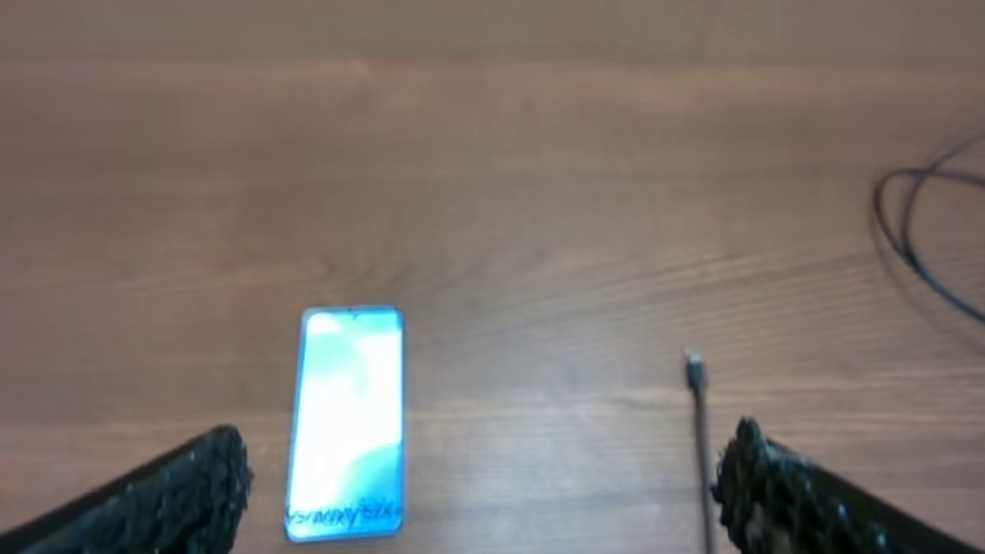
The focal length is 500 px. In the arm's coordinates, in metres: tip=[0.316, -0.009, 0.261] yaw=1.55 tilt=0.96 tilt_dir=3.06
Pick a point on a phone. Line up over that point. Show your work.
Phone: pixel (347, 440)
Going straight down, the gripper lands at: (454, 522)
Error right in the picture ≈ -0.077 m
Error up in the picture ≈ 0.049 m
Picture right, in the arm's axes = (cos(yaw), sin(yaw)) = (cos(1.55), sin(1.55)) = (0.021, 1.000)
Picture up, in the arm's axes = (-sin(yaw), cos(yaw)) = (-1.000, 0.021)
Move = error right × picture right + error up × picture up = -0.077 × (0.021, 1.000) + 0.049 × (-1.000, 0.021) = (-0.051, -0.076) m
Goal = tip + move = (0.316, -0.009) + (-0.051, -0.076) = (0.265, -0.085) m
Distance to move = √((-0.051)² + (-0.076)²) = 0.092 m
Lined up before the move (within 0.02 m)? 0.092 ≥ 0.02, so no
